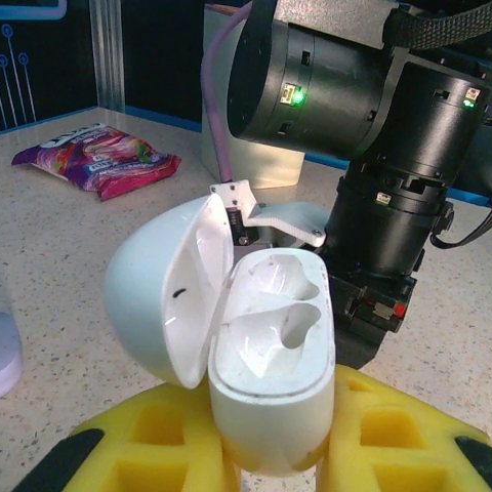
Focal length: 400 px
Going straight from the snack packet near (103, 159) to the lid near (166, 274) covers 46 centimetres.
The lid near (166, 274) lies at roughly 6 centimetres from the camera.
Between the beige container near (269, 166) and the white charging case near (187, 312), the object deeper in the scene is the beige container.
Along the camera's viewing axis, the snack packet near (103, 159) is 47 centimetres out.
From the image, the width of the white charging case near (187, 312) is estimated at 4 centimetres.
